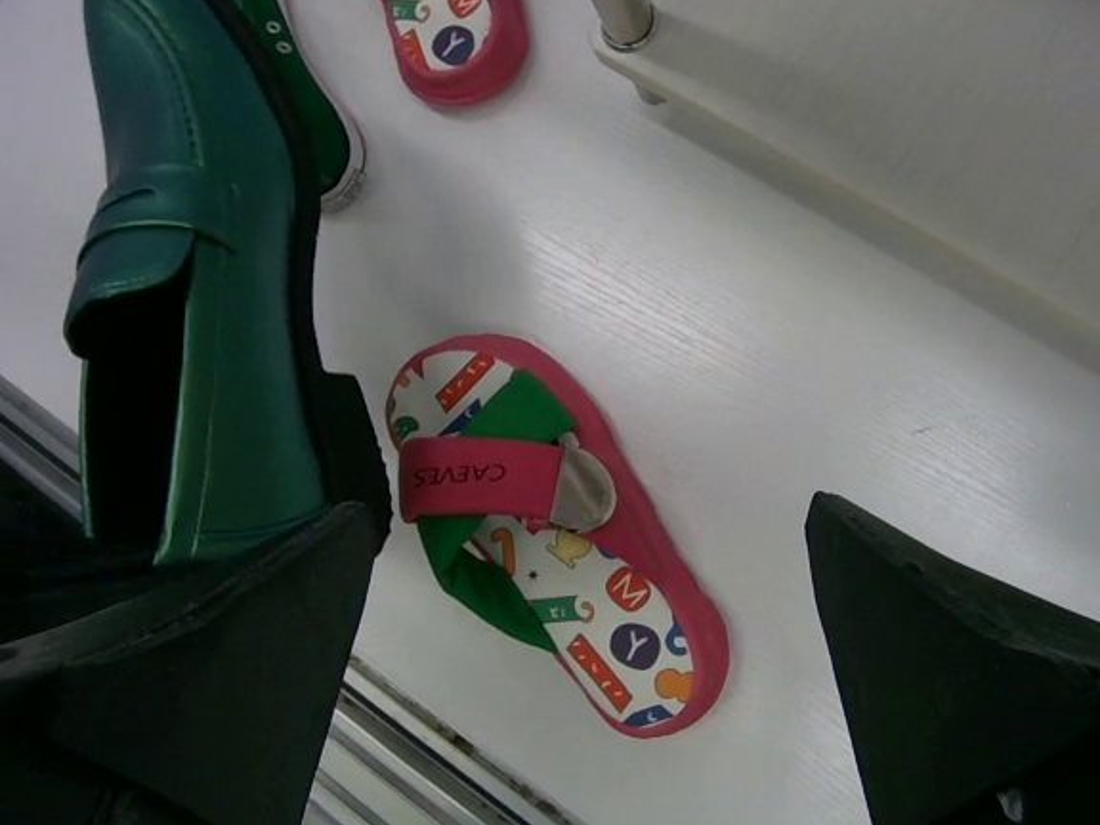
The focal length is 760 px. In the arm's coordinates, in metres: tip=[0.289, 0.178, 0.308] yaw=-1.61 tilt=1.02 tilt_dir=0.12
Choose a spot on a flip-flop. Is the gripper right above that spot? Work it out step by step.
Flip-flop: pixel (507, 415)
Where the gripper would land: (737, 511)
Offset right in the image ~ -0.112 m
Offset up in the image ~ 0.052 m
Image right, in the arm's axes = (cos(yaw), sin(yaw)) = (cos(-1.61), sin(-1.61)) = (-0.039, -0.999)
Image up, in the arm's axes = (-sin(yaw), cos(yaw)) = (0.999, -0.039)
Move = offset right * image right + offset up * image up = -0.112 * (-0.039, -0.999) + 0.052 * (0.999, -0.039) = (0.056, 0.110) m
New position = tip + move = (0.289, 0.178) + (0.056, 0.110) = (0.345, 0.288) m
Length of the move = sqrt(0.056**2 + 0.110**2) = 0.123 m
Lined up (within 0.02 m)? 0.123 >= 0.02, so no
